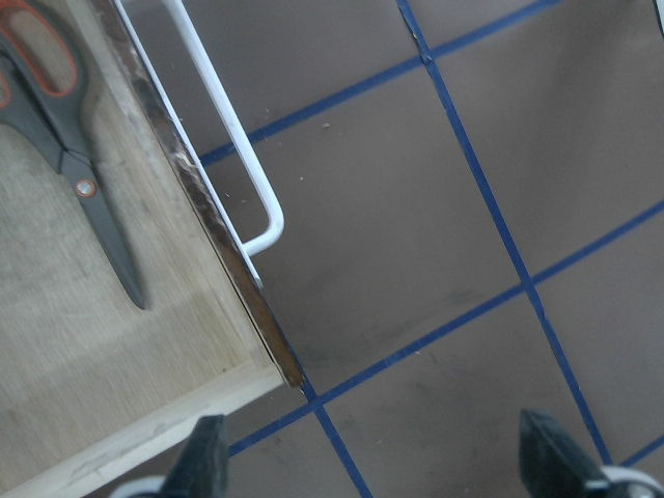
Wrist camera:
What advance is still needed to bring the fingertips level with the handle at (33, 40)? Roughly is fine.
17 centimeters
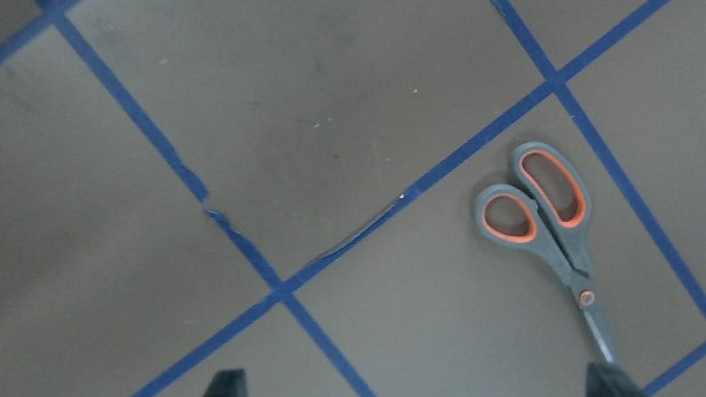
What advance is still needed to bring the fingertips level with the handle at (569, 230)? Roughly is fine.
24 centimeters
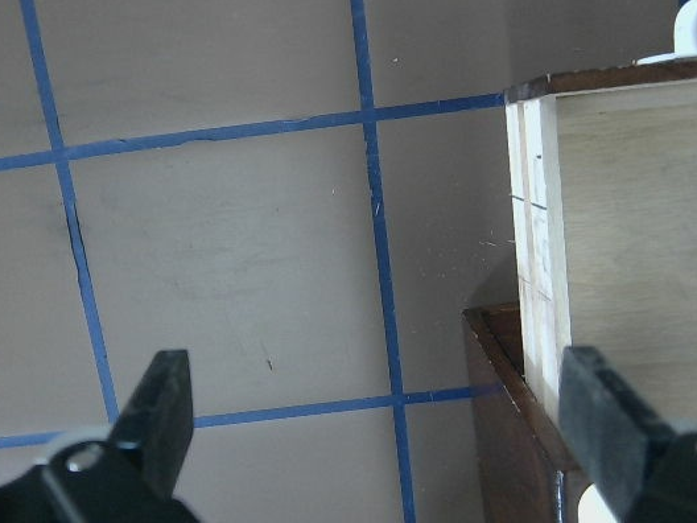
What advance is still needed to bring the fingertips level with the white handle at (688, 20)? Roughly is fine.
19 centimeters
